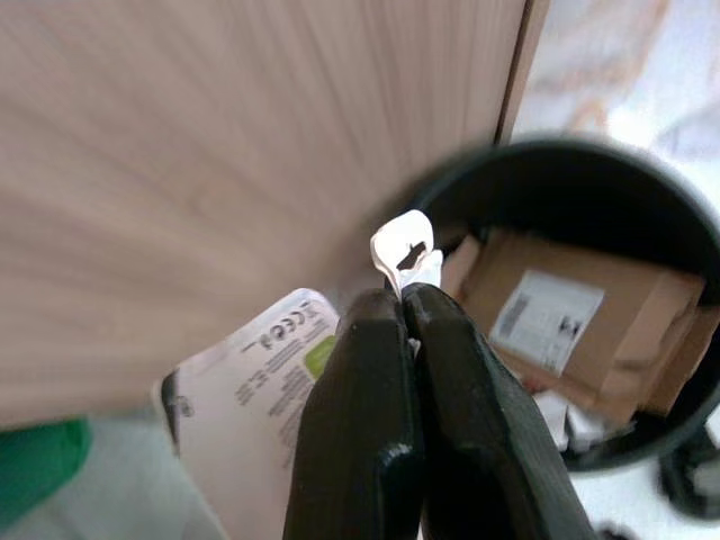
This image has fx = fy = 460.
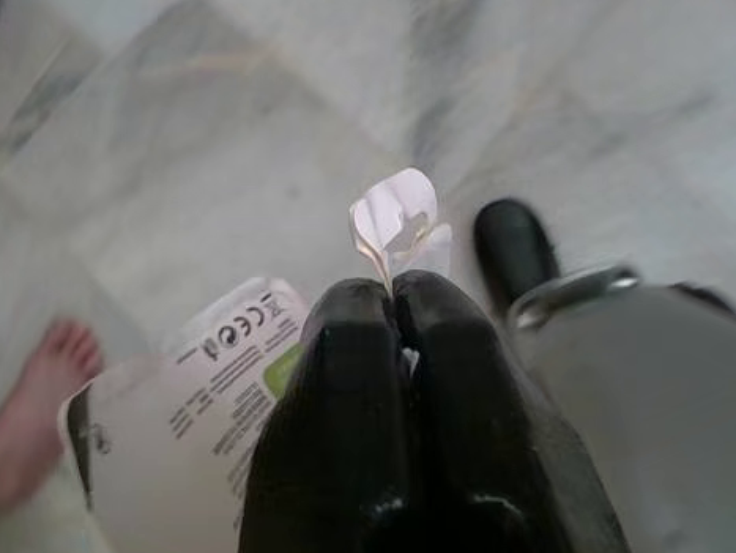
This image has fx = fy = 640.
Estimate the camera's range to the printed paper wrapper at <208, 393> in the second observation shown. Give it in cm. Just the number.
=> 15.1
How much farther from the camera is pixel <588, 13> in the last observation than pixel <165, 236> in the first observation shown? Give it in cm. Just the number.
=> 27.5
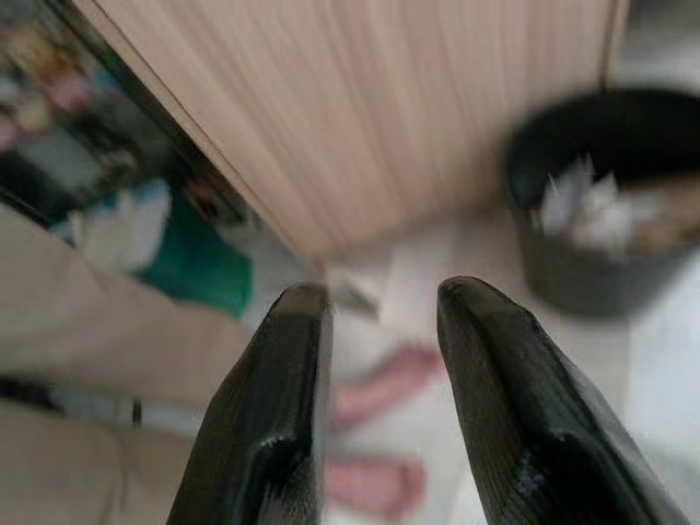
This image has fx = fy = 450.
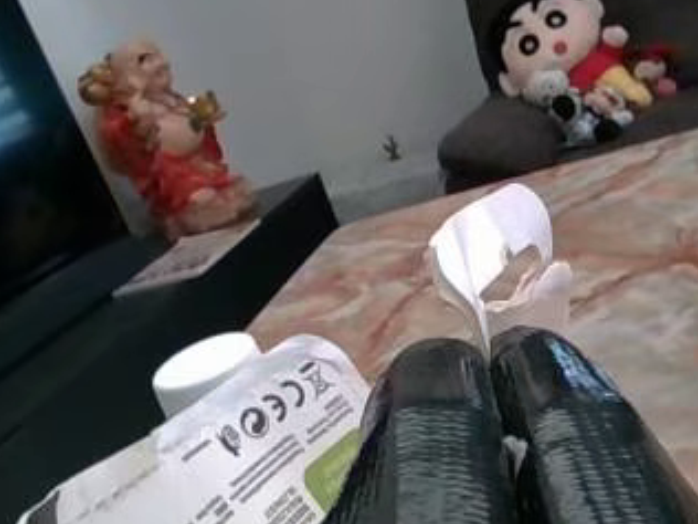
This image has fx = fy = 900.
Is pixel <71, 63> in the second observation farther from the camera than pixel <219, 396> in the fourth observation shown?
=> Yes.
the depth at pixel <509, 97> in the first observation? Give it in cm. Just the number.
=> 39.7
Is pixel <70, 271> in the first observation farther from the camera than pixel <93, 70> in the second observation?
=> No.
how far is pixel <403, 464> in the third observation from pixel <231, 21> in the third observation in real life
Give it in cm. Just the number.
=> 67.7
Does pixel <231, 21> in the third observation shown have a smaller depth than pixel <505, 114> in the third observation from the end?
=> Yes.
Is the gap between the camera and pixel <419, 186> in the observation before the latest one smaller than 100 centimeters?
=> Yes.
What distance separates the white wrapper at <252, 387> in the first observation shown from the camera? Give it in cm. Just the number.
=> 13.4
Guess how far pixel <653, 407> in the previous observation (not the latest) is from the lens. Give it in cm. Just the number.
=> 66.5
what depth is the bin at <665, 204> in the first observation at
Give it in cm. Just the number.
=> 39.5
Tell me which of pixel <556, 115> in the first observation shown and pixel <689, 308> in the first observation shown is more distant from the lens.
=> pixel <556, 115> in the first observation shown
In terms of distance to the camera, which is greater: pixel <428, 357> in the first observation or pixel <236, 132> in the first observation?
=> pixel <236, 132> in the first observation
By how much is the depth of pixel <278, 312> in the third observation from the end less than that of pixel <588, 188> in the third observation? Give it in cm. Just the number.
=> 54.2
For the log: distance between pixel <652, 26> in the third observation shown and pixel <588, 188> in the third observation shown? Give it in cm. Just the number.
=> 55.1
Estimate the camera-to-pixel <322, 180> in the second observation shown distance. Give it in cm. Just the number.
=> 65.1
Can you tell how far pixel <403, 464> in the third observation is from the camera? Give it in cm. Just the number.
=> 71.3
